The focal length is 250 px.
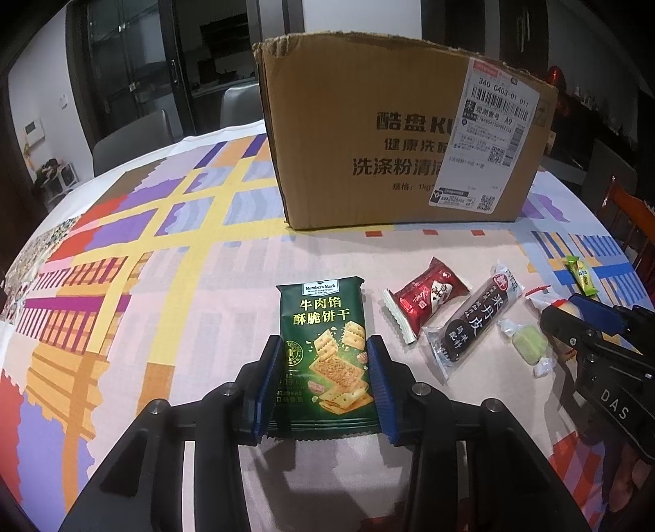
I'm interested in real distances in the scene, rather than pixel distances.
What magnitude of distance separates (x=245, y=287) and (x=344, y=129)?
0.411ft

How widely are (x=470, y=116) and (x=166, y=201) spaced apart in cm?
34.7

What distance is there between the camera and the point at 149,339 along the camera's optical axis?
145mm

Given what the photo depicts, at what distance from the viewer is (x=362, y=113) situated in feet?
0.431

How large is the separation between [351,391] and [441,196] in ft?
0.535

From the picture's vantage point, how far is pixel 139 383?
12.2 cm

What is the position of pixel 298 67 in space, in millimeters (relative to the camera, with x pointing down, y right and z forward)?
(-120, -15, 106)

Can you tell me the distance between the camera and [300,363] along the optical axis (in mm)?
115

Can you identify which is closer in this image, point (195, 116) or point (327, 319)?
point (327, 319)

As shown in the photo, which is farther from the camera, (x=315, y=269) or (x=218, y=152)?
(x=218, y=152)

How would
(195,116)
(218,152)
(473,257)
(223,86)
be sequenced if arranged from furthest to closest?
(223,86), (195,116), (218,152), (473,257)

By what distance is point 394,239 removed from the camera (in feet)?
0.640

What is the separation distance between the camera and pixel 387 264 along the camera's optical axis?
0.178 metres

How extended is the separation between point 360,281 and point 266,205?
0.146 m

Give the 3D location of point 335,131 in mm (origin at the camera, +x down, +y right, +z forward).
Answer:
(-93, 7, 141)

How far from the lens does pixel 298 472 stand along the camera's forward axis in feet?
0.308

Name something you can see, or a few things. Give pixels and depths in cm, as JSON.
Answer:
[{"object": "patterned tablecloth", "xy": [135, 254], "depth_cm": 21.2}, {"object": "cardboard box", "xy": [392, 135], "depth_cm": 14.3}]

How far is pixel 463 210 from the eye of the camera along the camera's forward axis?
0.637 feet
